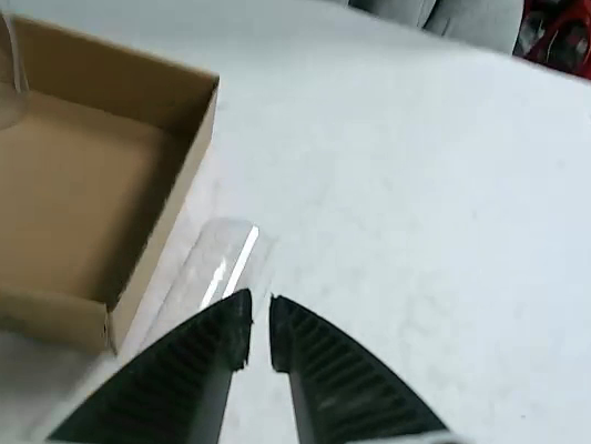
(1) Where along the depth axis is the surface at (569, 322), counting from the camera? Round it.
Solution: About 31 cm.
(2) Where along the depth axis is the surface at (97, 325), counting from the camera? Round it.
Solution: About 20 cm.
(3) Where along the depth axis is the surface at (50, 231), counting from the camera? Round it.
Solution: About 26 cm.
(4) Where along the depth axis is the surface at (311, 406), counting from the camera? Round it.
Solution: About 9 cm.
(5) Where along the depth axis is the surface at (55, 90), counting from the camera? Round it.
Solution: About 31 cm.
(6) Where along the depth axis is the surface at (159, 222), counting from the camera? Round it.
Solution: About 24 cm.
